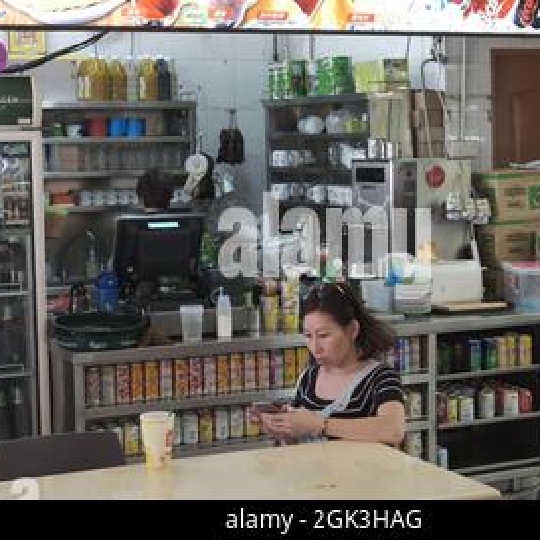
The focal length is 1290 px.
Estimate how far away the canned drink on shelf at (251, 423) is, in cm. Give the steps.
Edge pixels: (251, 406), (252, 437)
Real size ≈ 15.5 cm
Apparent size = sqrt((252 - 251)^2 + (437 - 406)^2) = 31 px
Distance = focal length * real size / apparent size = 1290 * 15.5 / 31 = 645.0 cm
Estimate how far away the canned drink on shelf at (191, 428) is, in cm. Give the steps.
Edge pixels: (190, 411), (190, 444)
Real size ≈ 16.3 cm
Apparent size = 444 - 411 = 33 px
Distance = focal length * real size / apparent size = 1290 * 16.3 / 33 = 637.2 cm
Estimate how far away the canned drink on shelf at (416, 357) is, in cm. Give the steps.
Edge pixels: (416, 336), (416, 373)
Real size ≈ 19.5 cm
Apparent size = 373 - 336 = 37 px
Distance = focal length * real size / apparent size = 1290 * 19.5 / 37 = 679.9 cm
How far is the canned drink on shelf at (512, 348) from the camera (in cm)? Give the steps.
Edge pixels: (512, 333), (513, 367)
Real size ≈ 18.4 cm
Apparent size = sqrt((513 - 512)^2 + (367 - 333)^2) = 34 px
Distance = focal length * real size / apparent size = 1290 * 18.4 / 34 = 698.1 cm
